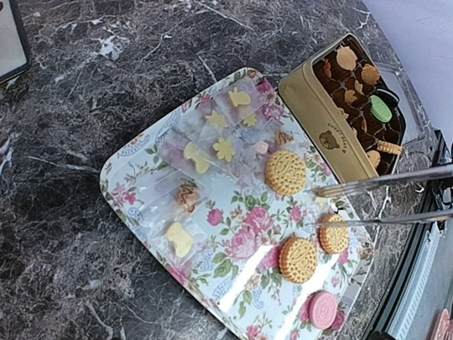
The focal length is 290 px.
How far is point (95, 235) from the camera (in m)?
0.195
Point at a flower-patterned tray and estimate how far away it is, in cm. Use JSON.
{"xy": [242, 222], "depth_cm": 26.7}
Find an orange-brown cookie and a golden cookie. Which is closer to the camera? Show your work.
Orange-brown cookie: at (333, 237), depth ≈ 32.2 cm
Golden cookie: at (298, 260), depth ≈ 28.3 cm
Comparison: 28.3 < 32.2
Answer: golden cookie
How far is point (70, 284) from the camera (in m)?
0.178
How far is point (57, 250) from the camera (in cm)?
17.7
